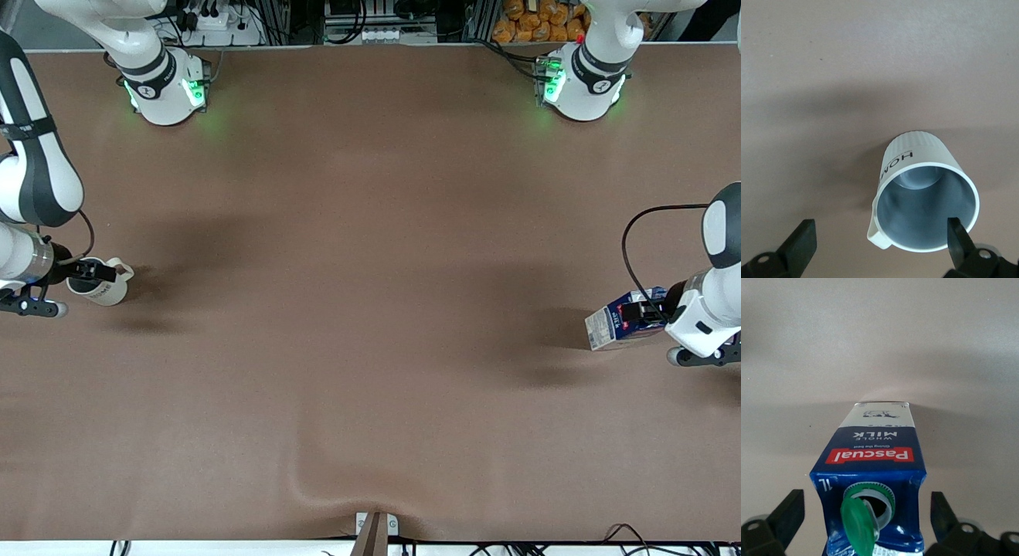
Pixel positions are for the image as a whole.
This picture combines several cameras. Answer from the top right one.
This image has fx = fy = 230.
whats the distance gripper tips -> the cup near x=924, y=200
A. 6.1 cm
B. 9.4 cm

B. 9.4 cm

